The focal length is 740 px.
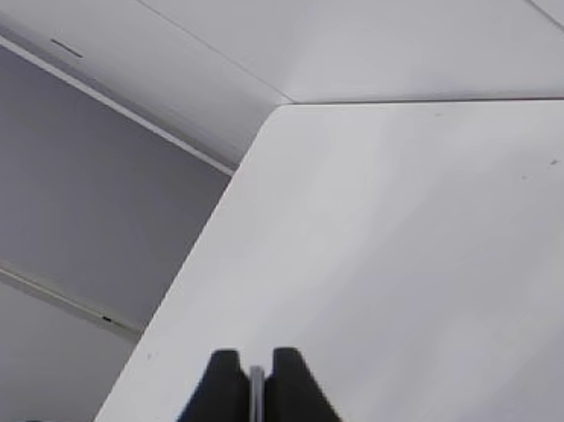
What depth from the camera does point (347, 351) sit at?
0.420 m

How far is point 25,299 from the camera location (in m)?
1.190

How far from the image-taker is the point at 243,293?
60.1 centimetres

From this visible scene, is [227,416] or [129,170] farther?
[129,170]

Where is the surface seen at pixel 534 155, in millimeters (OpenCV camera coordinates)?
(121, -26, 363)

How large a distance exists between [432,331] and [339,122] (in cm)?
27.5

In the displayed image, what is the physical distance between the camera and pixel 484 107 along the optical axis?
0.423 meters

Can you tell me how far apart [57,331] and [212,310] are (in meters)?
0.652

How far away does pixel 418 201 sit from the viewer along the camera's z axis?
43.4cm

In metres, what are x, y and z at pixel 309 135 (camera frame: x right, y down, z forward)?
(0.024, -0.066, 0.654)

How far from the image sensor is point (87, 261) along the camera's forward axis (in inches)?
48.06

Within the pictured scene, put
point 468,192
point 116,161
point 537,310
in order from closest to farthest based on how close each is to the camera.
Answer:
point 537,310
point 468,192
point 116,161

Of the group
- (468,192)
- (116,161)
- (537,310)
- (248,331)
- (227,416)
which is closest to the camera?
(227,416)

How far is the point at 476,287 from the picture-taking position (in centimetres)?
35.0

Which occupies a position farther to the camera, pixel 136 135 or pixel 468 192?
pixel 136 135

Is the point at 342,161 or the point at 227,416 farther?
the point at 342,161

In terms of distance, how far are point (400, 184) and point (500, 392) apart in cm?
18.4

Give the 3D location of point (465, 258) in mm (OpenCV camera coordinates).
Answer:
(90, 24, 368)

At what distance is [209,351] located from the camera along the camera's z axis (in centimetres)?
60.9

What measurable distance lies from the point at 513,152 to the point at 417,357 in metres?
0.113

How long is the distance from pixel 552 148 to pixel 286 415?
11.59 inches

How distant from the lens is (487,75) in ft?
1.357
